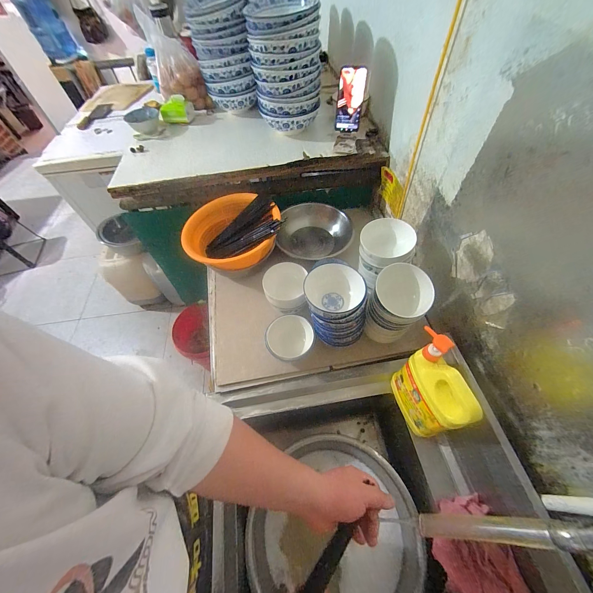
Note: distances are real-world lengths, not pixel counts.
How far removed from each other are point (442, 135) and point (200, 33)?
83.2 centimetres

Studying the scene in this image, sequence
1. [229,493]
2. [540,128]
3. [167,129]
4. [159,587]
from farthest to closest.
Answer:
[167,129] > [540,128] > [229,493] > [159,587]

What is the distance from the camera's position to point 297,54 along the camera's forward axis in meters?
0.713

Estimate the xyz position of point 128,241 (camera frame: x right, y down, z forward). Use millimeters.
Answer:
(-894, -290, 1376)

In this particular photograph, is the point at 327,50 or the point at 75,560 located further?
the point at 327,50

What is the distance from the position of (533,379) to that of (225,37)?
1217 mm

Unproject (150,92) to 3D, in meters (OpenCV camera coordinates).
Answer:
(-0.909, -1.272, 1.617)

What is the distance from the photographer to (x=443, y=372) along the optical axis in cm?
47.2

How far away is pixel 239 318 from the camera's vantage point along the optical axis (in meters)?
0.755

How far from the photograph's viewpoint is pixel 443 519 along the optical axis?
31.1cm

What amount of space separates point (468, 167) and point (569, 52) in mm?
200

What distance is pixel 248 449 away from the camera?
1.134ft

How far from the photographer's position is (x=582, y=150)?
0.340 metres

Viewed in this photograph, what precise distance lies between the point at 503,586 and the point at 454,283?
1.802 feet

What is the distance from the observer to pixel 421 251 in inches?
29.09

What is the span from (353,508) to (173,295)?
1563 millimetres

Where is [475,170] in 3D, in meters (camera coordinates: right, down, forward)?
(0.356, -0.251, 0.514)

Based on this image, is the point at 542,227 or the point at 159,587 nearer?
the point at 159,587

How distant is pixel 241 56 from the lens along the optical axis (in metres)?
0.856

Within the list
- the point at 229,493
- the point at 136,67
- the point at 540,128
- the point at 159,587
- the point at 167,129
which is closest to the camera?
the point at 159,587

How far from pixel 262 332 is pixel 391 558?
61.7 cm

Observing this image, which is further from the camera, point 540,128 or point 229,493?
point 540,128

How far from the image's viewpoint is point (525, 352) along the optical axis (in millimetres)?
453
